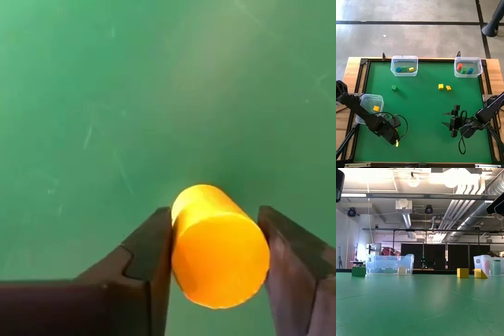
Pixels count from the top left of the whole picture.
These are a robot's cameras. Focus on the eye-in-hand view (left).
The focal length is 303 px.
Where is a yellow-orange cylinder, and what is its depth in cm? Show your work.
Position in the image: (216, 245)
Edge pixels: (173, 246), (268, 246)
Size in the image = 268 - 173 = 95 px
Actual size ~ 2.7 cm
Distance = focal length * actual size / size in the image = 303 * 2.7 / 95 = 8.6 cm
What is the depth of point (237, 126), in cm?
14.4
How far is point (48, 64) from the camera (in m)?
0.13
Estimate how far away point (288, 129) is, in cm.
14.7
